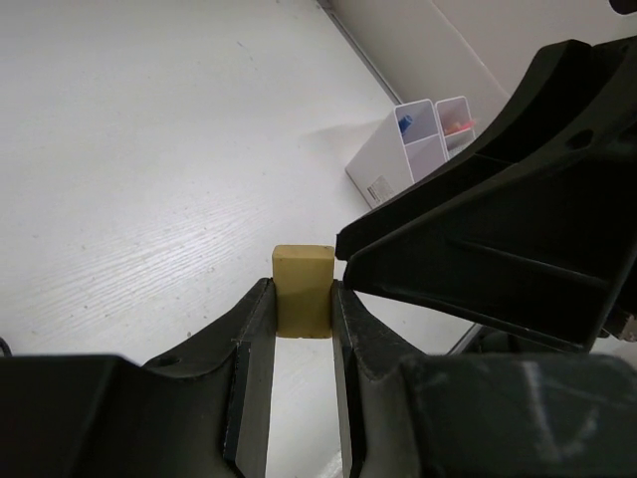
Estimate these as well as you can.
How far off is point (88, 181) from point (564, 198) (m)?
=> 0.442 metres
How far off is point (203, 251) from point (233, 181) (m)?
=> 0.110 metres
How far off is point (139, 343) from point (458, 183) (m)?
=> 0.339 metres
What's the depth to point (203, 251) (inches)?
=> 17.4 inches
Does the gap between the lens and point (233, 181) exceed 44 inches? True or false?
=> false
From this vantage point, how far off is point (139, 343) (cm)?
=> 37.1 centimetres
